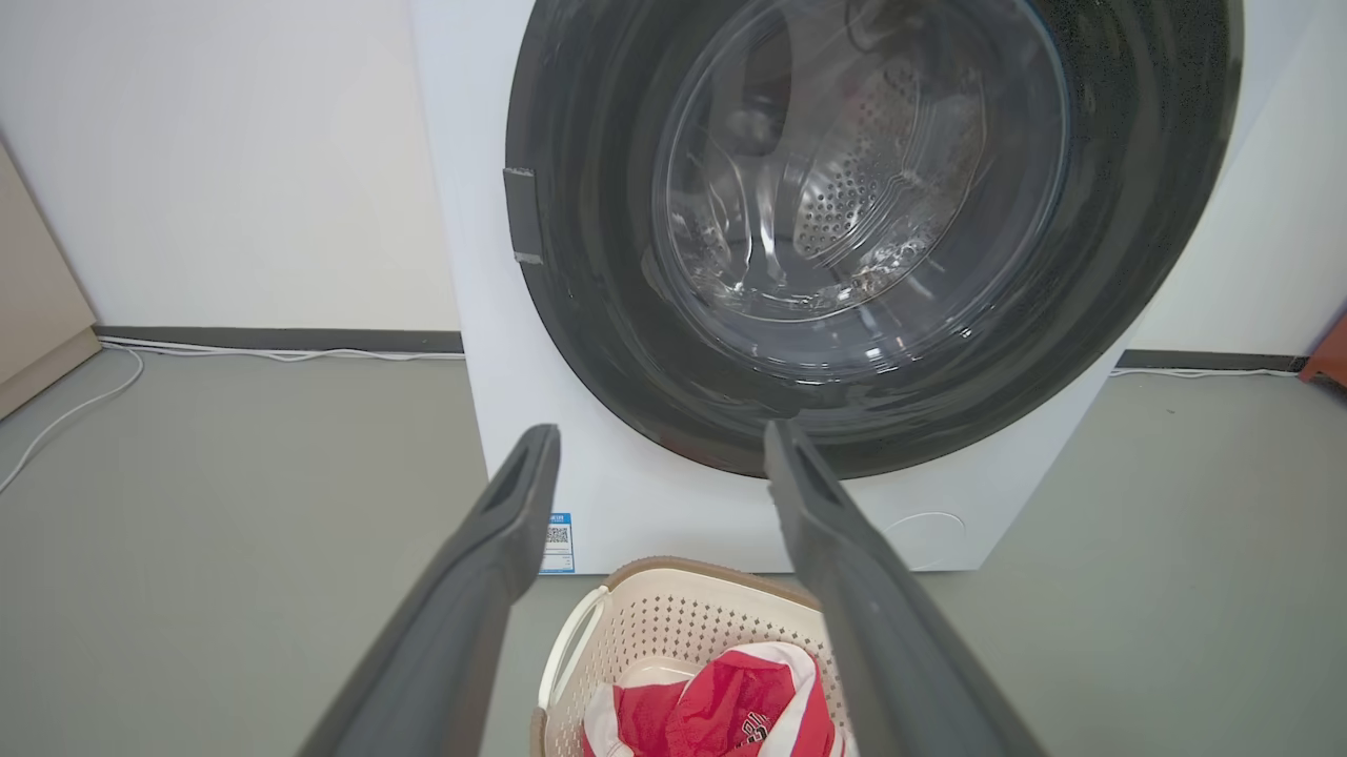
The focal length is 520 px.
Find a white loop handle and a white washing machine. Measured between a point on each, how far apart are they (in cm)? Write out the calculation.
White loop handle: at (586, 608), depth ≈ 44.8 cm
White washing machine: at (821, 211), depth ≈ 44.1 cm
Difference in the image plane ≈ 40.2 cm
Depth difference = 44.8 - 44.1 = 0.7 cm
Straight-line distance = √(difference in the image plane² + depth difference²) = √(40.2² + 0.7²) = 40.2 cm
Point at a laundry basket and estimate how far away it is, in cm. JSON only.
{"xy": [676, 608], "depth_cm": 51.7}
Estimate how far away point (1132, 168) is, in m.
0.340
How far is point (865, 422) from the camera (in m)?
0.463
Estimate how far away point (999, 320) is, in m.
0.422
